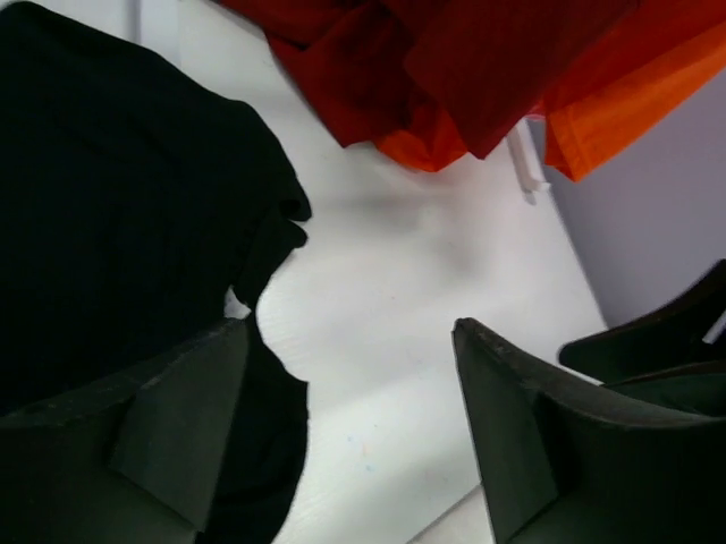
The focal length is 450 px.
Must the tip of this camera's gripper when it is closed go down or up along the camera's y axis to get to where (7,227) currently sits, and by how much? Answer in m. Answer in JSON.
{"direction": "up", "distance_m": 0.041}

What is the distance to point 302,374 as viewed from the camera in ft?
1.154

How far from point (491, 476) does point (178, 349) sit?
0.278ft

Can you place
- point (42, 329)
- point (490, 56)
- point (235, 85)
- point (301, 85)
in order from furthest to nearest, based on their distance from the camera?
1. point (301, 85)
2. point (235, 85)
3. point (490, 56)
4. point (42, 329)

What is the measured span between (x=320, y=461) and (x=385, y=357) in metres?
0.111

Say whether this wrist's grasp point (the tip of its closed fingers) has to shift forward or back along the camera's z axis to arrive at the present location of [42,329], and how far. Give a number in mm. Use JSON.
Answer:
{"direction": "forward", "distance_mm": 64}

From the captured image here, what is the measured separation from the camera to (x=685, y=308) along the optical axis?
0.875ft

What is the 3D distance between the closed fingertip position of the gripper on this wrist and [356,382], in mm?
242

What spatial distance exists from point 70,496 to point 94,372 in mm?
196

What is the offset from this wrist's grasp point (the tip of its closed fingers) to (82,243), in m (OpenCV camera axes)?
(-0.145, -0.035, 0.085)

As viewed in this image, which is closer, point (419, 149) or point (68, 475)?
point (68, 475)

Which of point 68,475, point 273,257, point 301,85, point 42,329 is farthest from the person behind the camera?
point 301,85

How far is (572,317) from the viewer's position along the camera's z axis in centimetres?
63.6

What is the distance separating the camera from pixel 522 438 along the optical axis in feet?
0.289

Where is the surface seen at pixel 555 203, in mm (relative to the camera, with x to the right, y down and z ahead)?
(310, -123, 724)

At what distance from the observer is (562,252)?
0.681 m

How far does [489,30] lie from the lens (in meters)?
0.348

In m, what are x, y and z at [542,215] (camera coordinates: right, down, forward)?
(0.272, -0.097, 0.683)

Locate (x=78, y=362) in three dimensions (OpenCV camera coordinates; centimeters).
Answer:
(-14.6, 4.3, 22.4)

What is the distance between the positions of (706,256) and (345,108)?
54.9cm

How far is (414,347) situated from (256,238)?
0.659ft

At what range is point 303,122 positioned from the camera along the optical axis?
0.441m

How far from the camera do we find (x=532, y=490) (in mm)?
82

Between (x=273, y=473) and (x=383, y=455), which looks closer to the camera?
(x=273, y=473)

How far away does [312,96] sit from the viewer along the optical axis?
17.63 inches

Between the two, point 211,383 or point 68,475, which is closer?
point 68,475

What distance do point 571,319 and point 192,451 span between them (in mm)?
626
